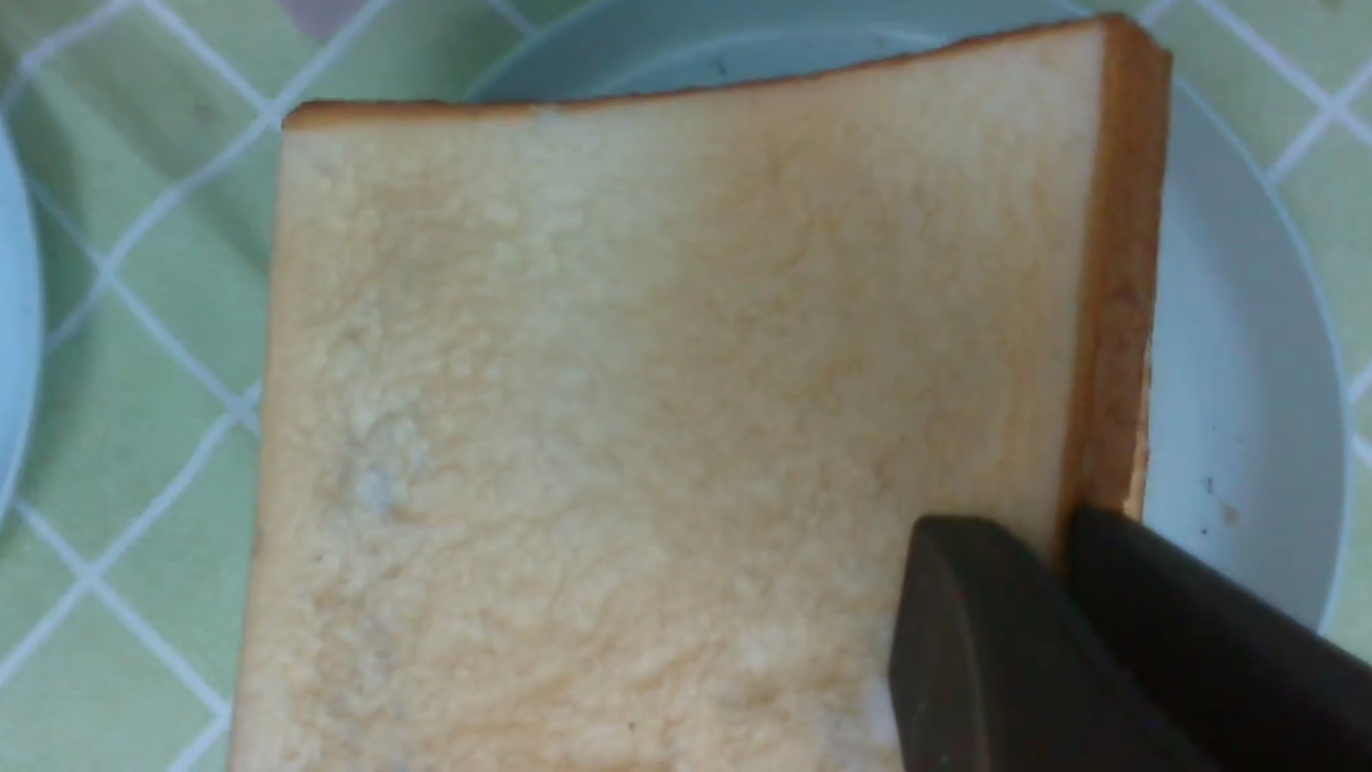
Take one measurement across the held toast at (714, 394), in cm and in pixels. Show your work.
Real size ≈ 10.2 cm
Endpoints: (266, 394), (1147, 394)
Apparent size = 1147 - 266 = 881 px
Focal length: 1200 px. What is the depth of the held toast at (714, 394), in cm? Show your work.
Depth = focal length · real size / apparent size = 1200 · 10.2 / 881 = 13.9 cm
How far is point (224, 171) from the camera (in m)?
0.247
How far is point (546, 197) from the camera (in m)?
0.145
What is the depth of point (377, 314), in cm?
15.1
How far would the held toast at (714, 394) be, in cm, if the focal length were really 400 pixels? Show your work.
Depth = focal length · real size / apparent size = 400 · 10.2 / 881 = 4.6 cm
